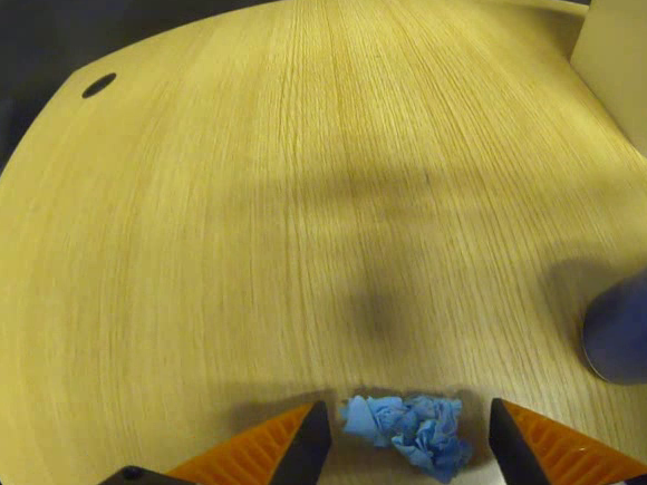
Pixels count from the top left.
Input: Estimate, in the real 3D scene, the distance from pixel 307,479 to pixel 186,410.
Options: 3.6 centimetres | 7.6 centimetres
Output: 7.6 centimetres
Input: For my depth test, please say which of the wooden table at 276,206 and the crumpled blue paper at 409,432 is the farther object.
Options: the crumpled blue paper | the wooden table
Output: the wooden table
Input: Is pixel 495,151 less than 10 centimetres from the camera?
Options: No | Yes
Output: No
